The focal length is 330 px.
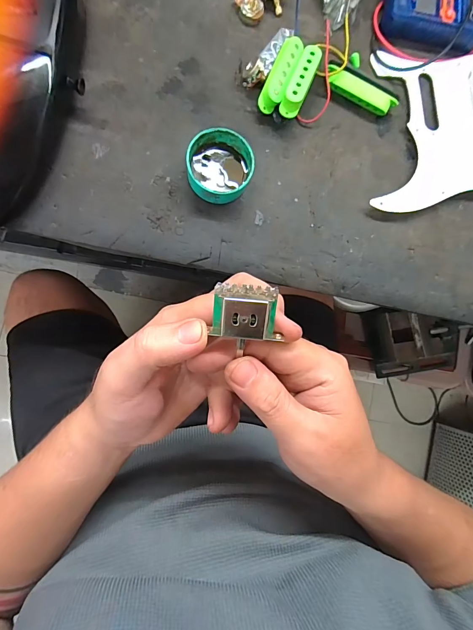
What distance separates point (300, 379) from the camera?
204 mm

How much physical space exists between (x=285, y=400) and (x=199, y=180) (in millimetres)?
218

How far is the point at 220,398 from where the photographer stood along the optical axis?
21.1 centimetres

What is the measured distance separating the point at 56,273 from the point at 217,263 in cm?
35.1

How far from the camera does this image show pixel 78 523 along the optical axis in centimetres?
29.0

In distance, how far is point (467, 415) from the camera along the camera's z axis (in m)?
1.121

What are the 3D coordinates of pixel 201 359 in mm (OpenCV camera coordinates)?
(-21, 26, 194)

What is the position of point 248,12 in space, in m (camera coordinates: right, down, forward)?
(0.012, -0.303, 0.328)

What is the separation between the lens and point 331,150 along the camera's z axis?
0.339 metres

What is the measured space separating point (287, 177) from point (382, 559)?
1.147ft

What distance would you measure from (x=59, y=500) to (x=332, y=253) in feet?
1.062

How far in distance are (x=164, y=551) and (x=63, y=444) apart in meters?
0.124

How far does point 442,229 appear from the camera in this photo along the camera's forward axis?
13.81 inches

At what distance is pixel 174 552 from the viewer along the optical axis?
267mm

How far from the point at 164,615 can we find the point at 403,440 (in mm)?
1143

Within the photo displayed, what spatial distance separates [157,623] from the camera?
207mm

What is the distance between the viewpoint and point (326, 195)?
1.104ft

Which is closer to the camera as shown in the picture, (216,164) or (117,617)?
(117,617)

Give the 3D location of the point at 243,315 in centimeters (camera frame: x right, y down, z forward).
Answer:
(0.4, 0.0, 17.6)

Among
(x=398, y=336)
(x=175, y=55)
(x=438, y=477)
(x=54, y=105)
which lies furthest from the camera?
(x=438, y=477)

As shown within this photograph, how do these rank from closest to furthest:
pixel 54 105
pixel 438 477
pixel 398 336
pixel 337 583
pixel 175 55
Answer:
pixel 337 583 → pixel 54 105 → pixel 175 55 → pixel 398 336 → pixel 438 477

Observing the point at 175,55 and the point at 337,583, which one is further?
the point at 175,55

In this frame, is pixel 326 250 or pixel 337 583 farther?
pixel 326 250
